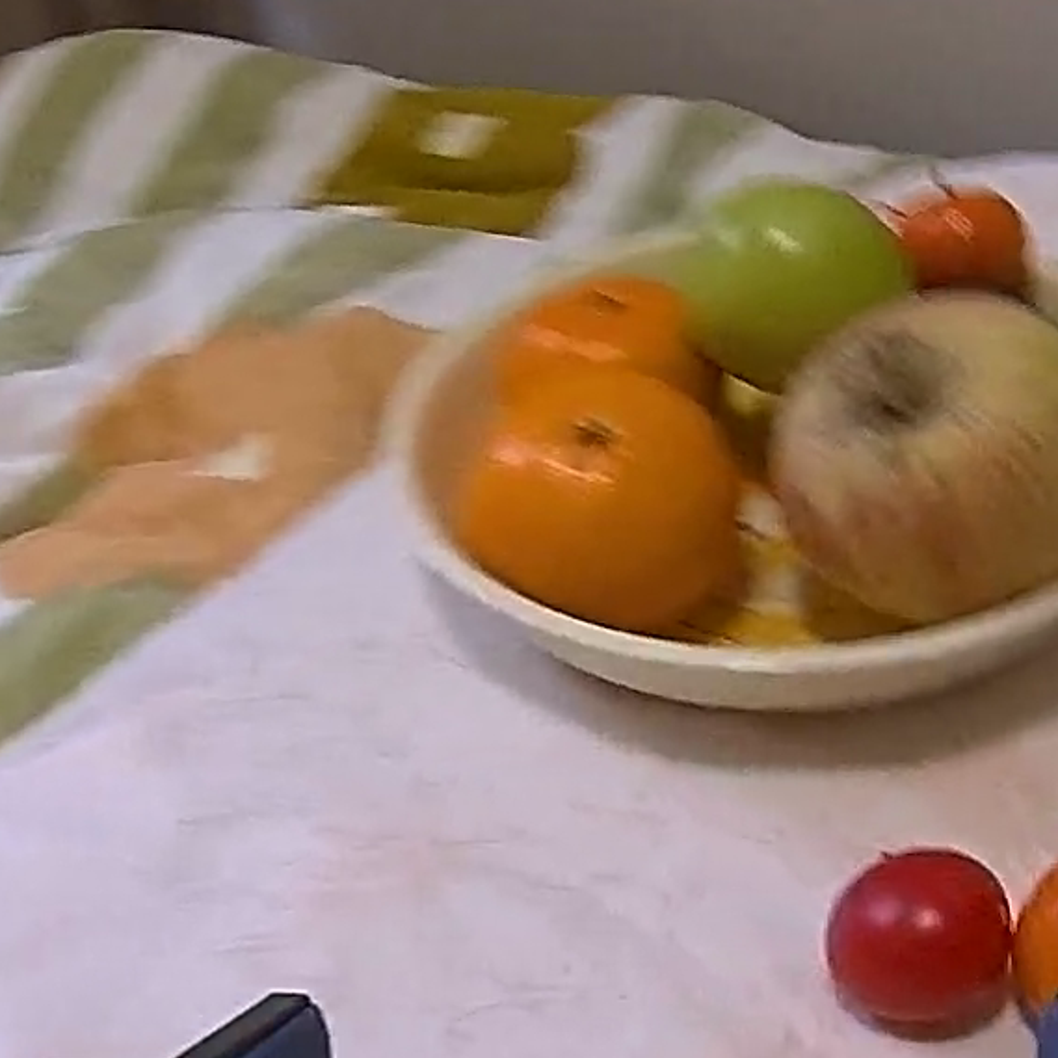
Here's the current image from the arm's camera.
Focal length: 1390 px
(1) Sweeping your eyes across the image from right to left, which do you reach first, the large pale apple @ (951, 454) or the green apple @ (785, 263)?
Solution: the large pale apple
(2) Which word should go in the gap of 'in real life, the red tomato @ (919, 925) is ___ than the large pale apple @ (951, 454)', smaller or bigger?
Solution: smaller
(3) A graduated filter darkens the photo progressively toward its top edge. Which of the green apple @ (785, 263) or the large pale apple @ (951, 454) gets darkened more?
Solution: the green apple
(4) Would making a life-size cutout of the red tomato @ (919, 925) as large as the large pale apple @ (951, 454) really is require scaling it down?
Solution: no
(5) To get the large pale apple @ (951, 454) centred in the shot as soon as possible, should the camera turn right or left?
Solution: right
